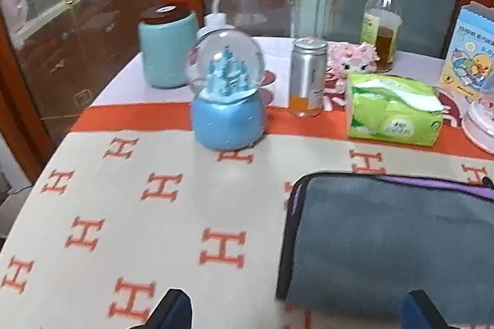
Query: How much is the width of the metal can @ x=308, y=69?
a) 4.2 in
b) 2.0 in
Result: b)
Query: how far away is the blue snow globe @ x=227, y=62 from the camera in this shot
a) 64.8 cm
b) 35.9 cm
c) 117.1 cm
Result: b)
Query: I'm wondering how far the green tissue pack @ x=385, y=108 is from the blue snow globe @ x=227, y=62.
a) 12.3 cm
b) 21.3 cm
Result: b)
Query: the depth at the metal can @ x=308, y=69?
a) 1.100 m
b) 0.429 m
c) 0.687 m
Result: b)
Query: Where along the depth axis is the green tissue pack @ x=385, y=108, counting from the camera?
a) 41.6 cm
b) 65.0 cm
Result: a)
